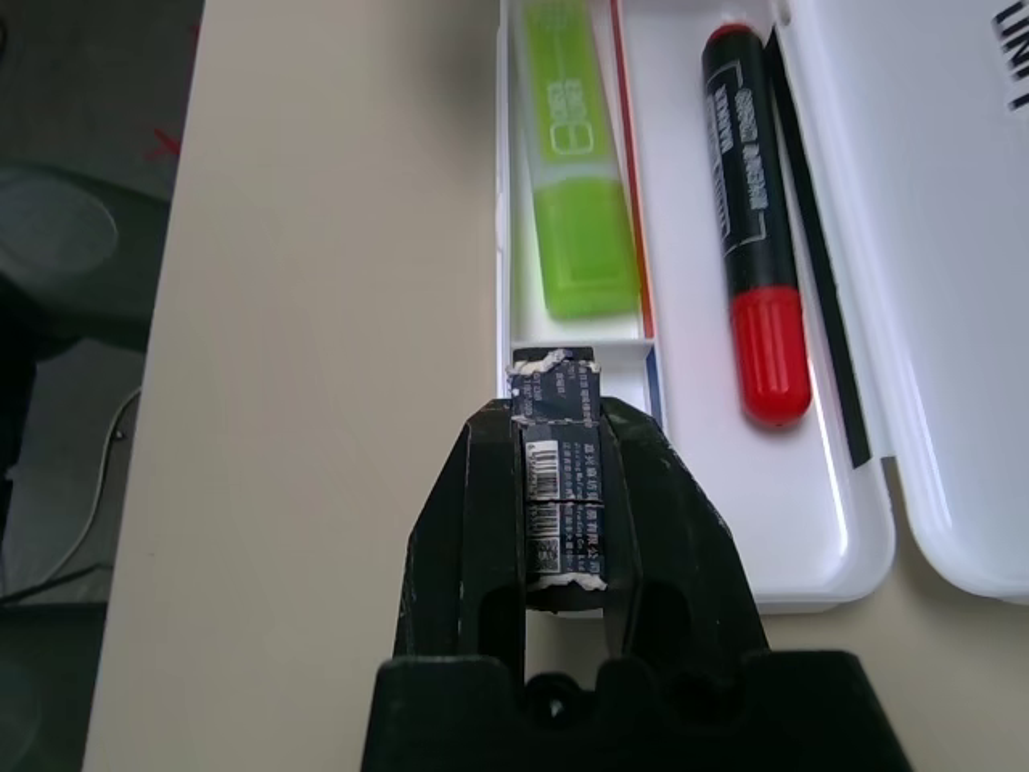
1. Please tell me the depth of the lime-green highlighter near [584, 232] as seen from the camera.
6.7 inches
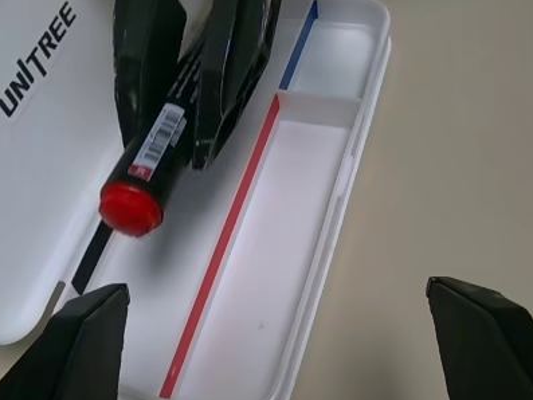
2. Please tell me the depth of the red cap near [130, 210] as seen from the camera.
5.6 inches
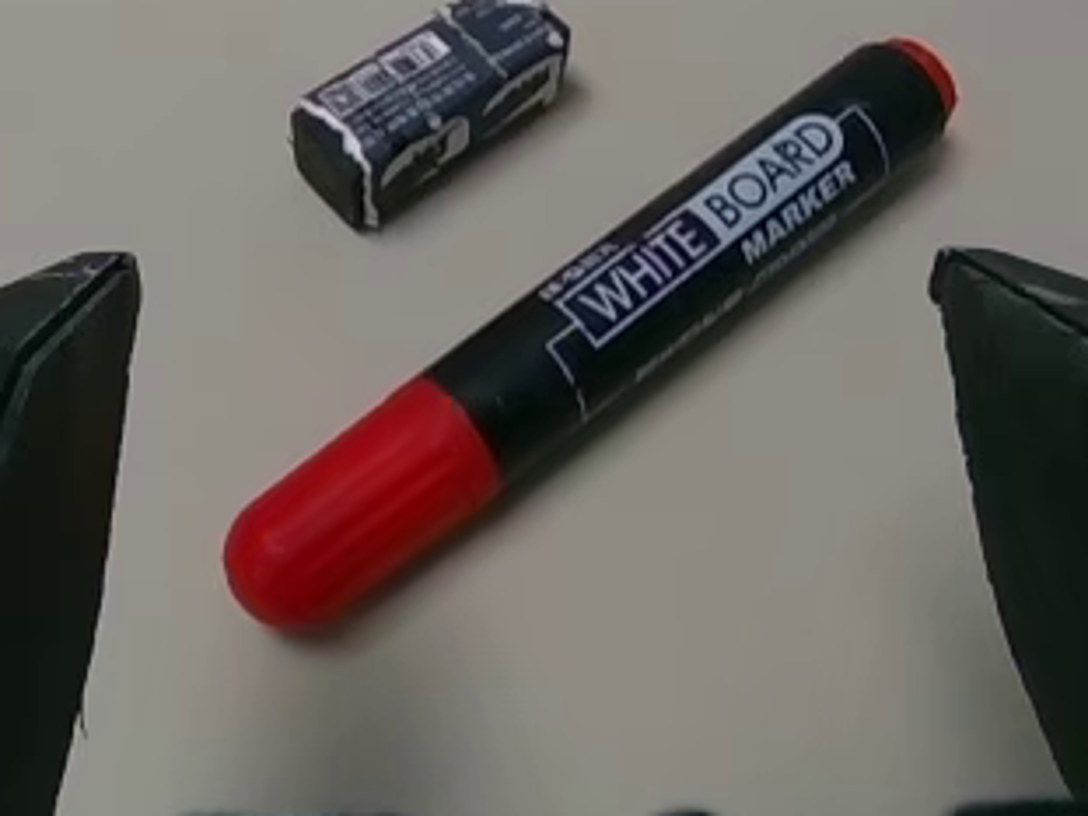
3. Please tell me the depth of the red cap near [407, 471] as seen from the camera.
6.5 inches
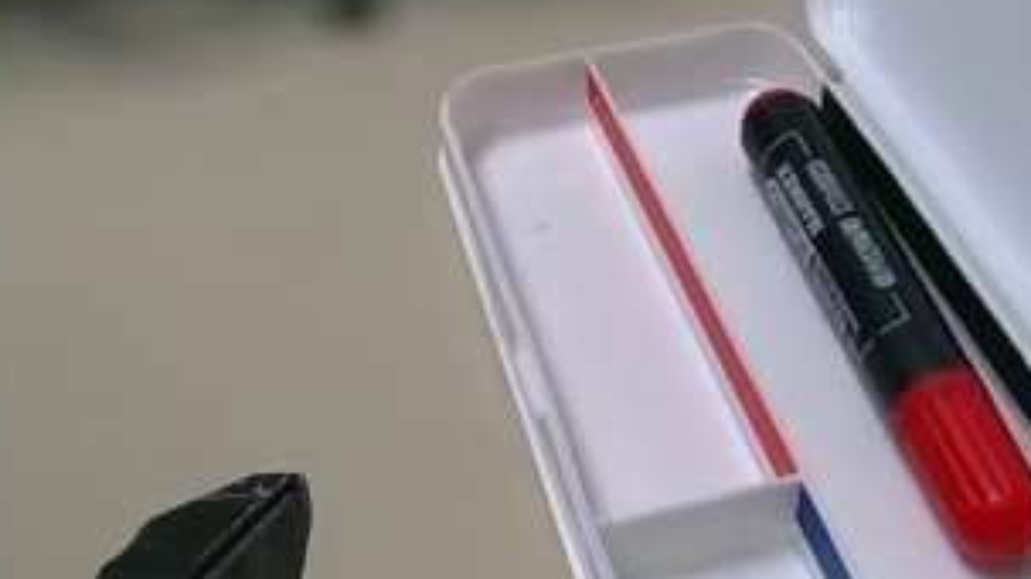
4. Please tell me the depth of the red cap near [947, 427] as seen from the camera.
8.9 inches
